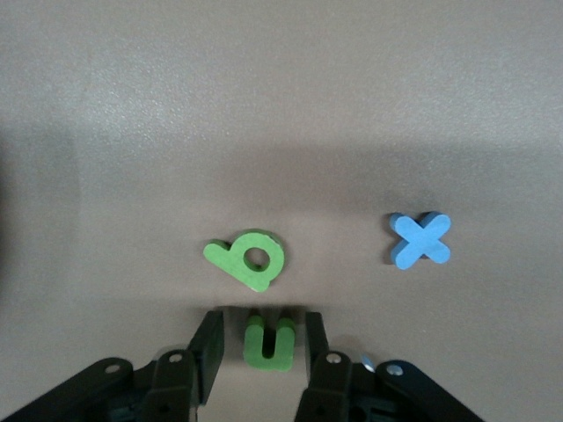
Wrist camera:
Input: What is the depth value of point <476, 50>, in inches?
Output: 5.4 in
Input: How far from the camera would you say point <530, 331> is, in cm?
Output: 16.4 cm
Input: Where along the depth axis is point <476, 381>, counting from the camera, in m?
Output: 0.170 m
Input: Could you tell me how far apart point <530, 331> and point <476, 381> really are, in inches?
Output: 1.4 in
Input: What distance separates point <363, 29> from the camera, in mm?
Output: 135 mm
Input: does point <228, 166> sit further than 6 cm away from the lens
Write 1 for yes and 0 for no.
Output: 1
